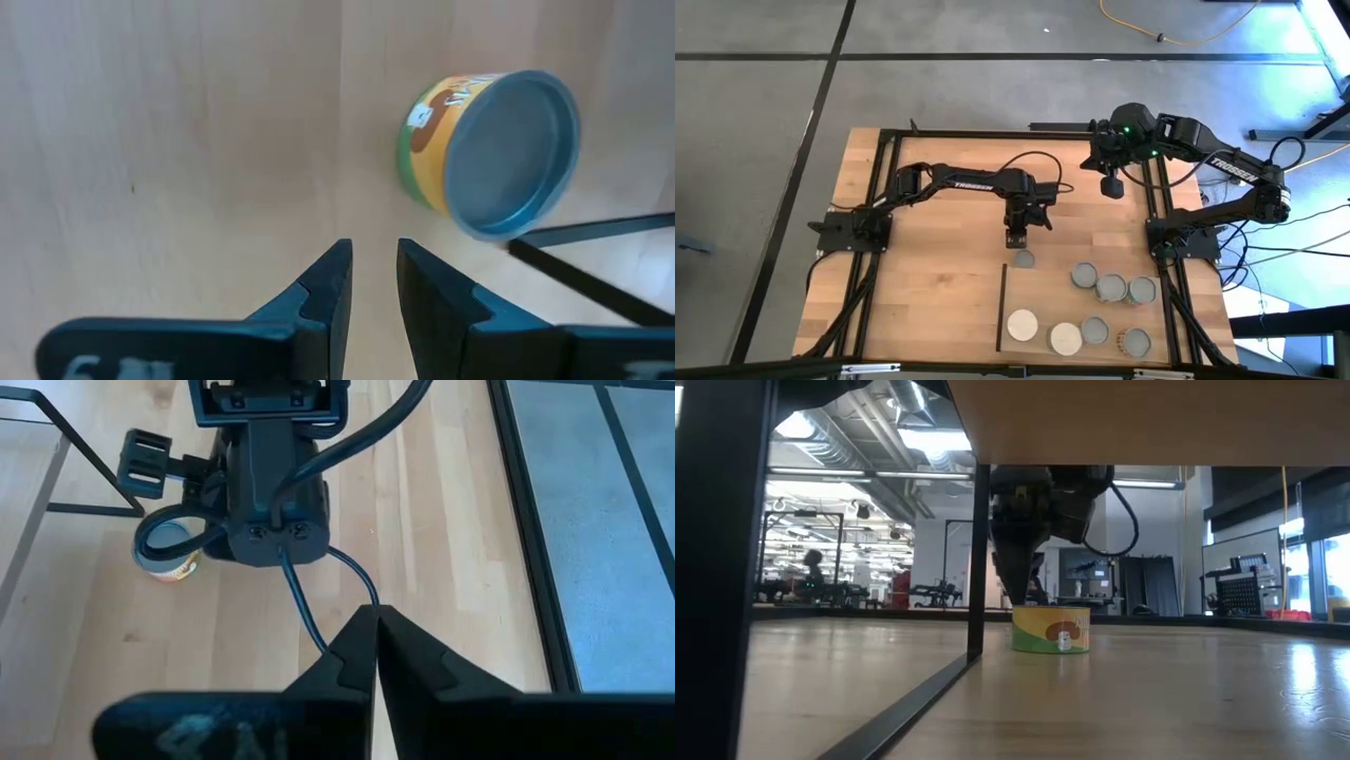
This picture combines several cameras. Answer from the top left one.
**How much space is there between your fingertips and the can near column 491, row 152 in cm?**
6.2 cm

